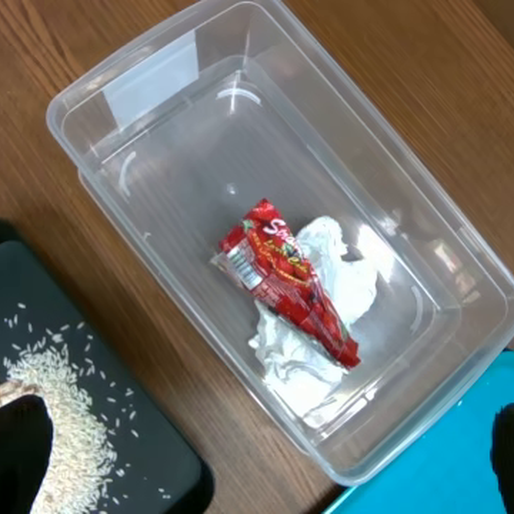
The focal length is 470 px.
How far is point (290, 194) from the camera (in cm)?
41.7
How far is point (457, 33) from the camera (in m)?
0.477
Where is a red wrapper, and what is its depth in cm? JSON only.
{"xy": [261, 257], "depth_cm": 33.7}
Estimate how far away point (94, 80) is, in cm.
30.2
